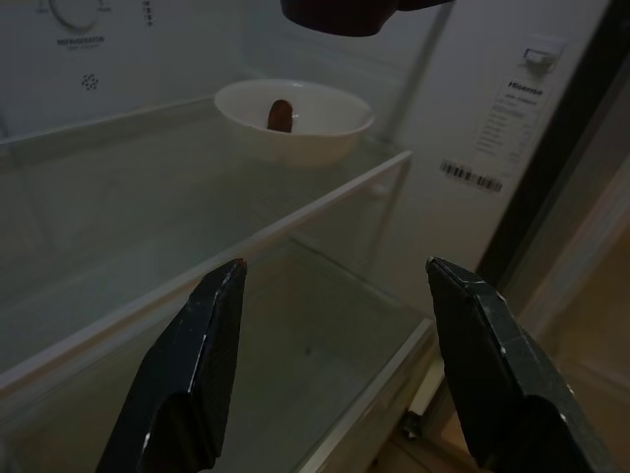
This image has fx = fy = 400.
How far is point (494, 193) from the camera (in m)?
0.407
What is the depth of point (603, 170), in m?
0.340
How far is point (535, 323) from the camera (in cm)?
42.8
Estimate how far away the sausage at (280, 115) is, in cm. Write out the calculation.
Real span ≈ 2.3 cm
Endpoints: (268, 113), (292, 117)
Apparent span = √((292 - 268)² + (117 - 113)²) = 24 px
Depth = focal length · real span / apparent span = 400 · 2.3 / 24 = 38.3 cm
